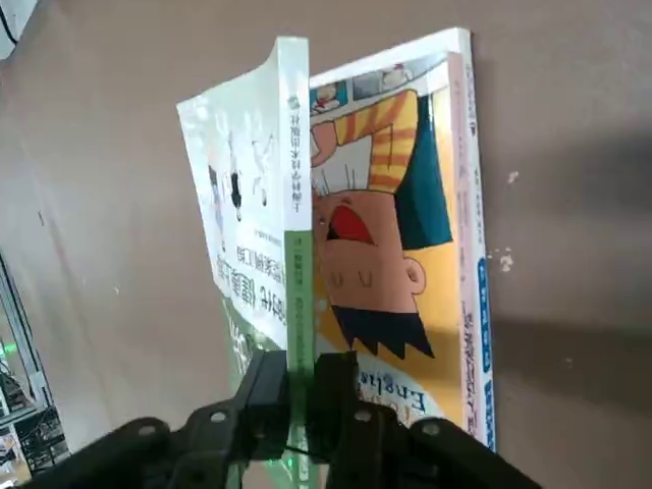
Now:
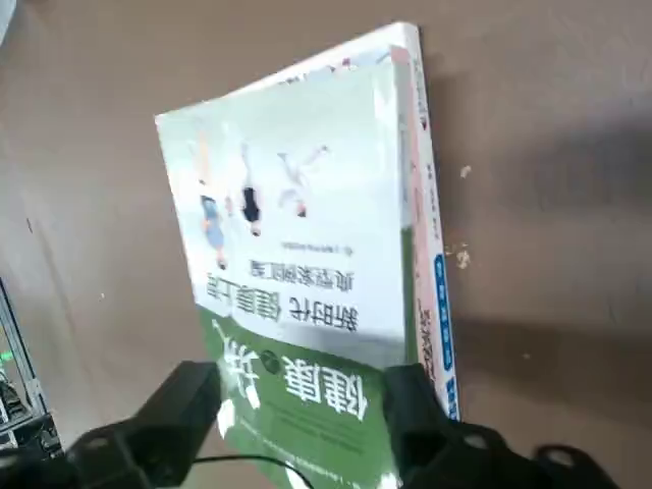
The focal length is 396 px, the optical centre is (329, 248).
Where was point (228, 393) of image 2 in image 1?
hidden
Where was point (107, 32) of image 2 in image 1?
[134, 29]
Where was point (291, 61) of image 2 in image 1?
[332, 63]
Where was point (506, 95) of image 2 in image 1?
[560, 102]
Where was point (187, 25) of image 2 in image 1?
[222, 25]
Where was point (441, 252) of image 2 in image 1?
[484, 256]
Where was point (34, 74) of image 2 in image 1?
[53, 69]
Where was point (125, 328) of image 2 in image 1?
[140, 323]
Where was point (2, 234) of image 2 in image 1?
[11, 227]
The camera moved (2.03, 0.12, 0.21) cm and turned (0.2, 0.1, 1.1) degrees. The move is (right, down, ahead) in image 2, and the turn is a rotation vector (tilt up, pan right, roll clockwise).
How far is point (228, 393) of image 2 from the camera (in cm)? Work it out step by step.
Match in image 1: hidden, so can't triangulate
Depth by eye: about 27.6 cm
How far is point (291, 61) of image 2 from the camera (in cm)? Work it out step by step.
Match in image 1: (332, 63)
Lens distortion: small
Without the rotation = (332, 63) rotated by (-0.2, -0.1, -1.1) degrees = (328, 65)
Shift in x = 328 - 291 = 37 px
Pixels from centre = 328 - 329 = -1 px
Depth = (focal length * move right - pixels from centre * move ahead) / shift = (396 * 2.03 - (-1) * 0.21) / 37 = (803.88 - (-0.21)) / 37 = 804.09 / 37 = 21.7 cm
